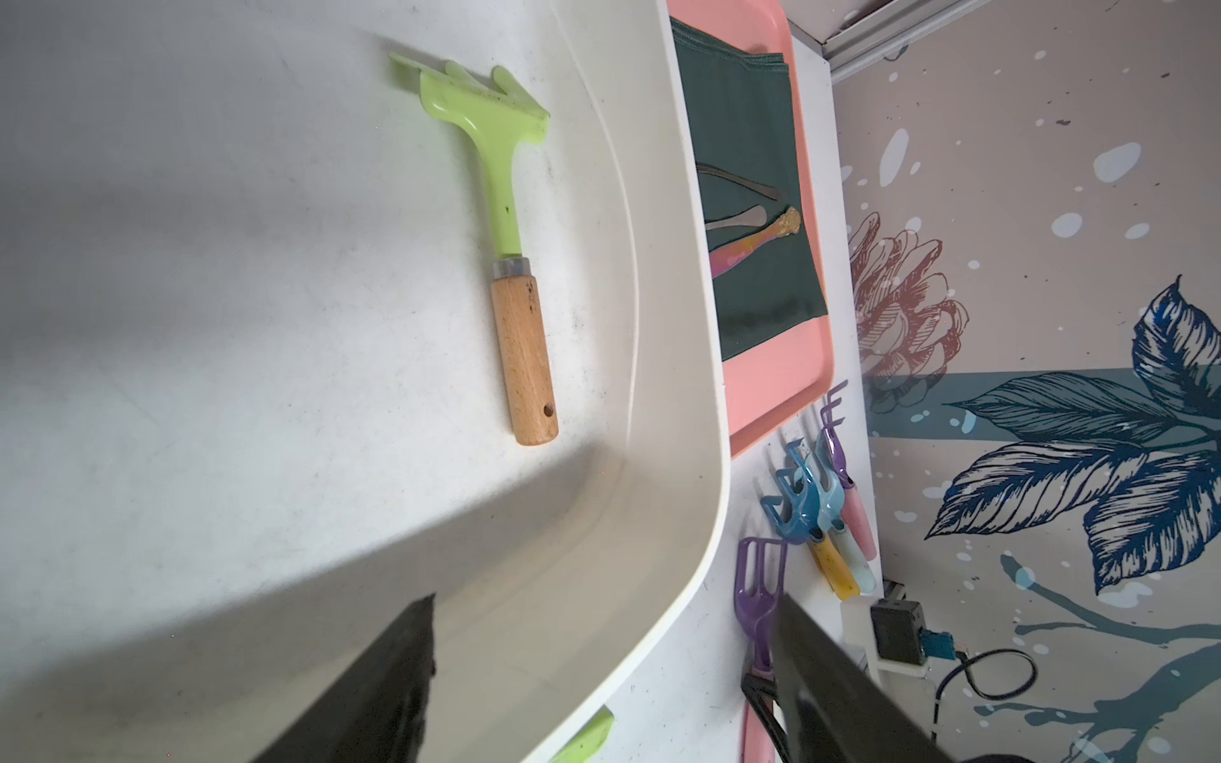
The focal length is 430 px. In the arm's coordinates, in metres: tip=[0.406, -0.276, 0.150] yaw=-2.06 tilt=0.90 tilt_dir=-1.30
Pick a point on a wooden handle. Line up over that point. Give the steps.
Wooden handle: pixel (515, 290)
Spot straight below the gripper: (407, 517)
Error right in the picture: about 0.037 m
Error up in the picture: about 0.098 m
Picture right, in the arm's axes = (cos(yaw), sin(yaw)) = (cos(-2.06), sin(-2.06)) = (-0.470, -0.883)
Picture up, in the arm's axes = (-sin(yaw), cos(yaw)) = (0.883, -0.470)
Move = error right * picture right + error up * picture up = 0.037 * (-0.470, -0.883) + 0.098 * (0.883, -0.470) = (0.069, -0.079) m
Goal = tip + move = (0.406, -0.276) + (0.069, -0.079) = (0.475, -0.355) m
Length of the move = sqrt(0.069^2 + (-0.079)^2) = 0.105 m
Lined up before moving (within 0.02 m)? 0.105 >= 0.02, so no
